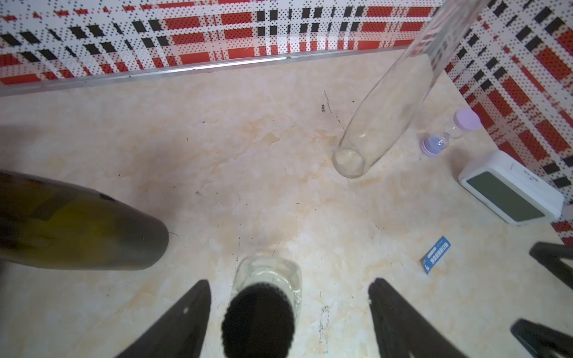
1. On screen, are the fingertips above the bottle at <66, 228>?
No.
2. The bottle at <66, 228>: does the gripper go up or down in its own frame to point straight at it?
Down.
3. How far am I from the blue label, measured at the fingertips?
40.1 centimetres.
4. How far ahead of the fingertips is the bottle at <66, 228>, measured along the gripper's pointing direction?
7.2 centimetres.
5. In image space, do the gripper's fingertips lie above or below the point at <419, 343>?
Above.
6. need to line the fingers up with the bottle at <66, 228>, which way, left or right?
Left.
